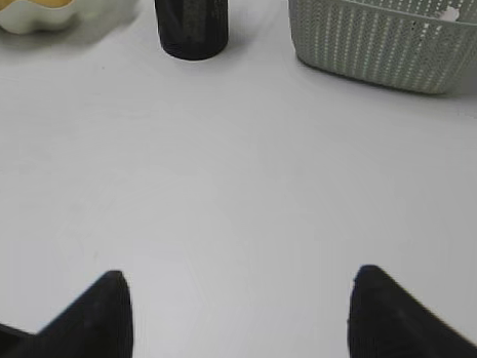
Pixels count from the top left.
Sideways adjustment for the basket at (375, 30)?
0.124 m right or so.
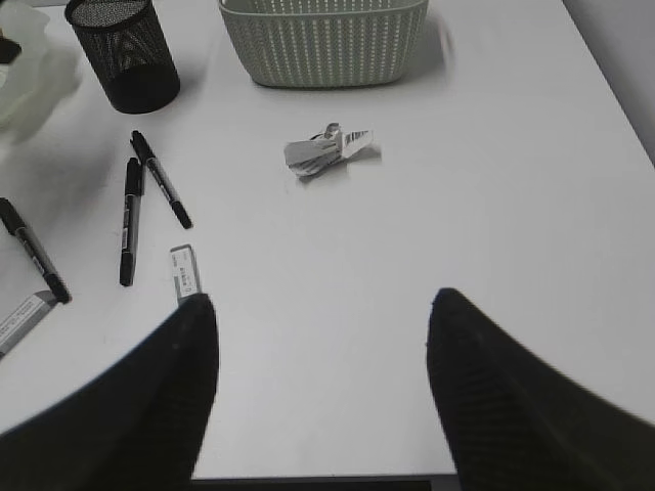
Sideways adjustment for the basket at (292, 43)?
0.022 m left or so.
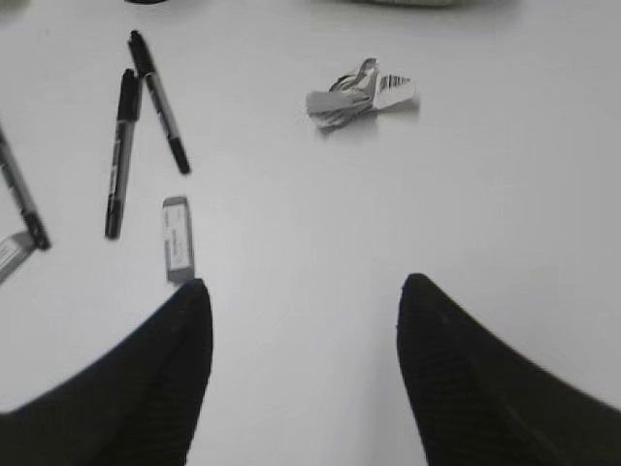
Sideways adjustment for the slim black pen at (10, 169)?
0.207 m left or so.
